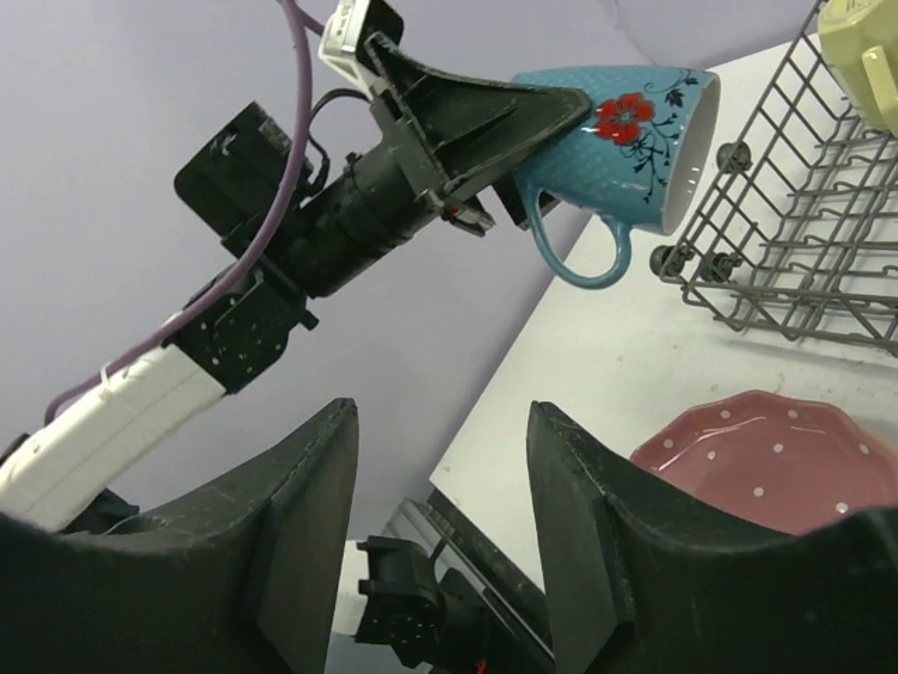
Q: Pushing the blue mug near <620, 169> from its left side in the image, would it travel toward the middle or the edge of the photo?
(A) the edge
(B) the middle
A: (A)
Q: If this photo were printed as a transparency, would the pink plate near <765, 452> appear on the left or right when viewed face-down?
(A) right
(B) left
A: (B)
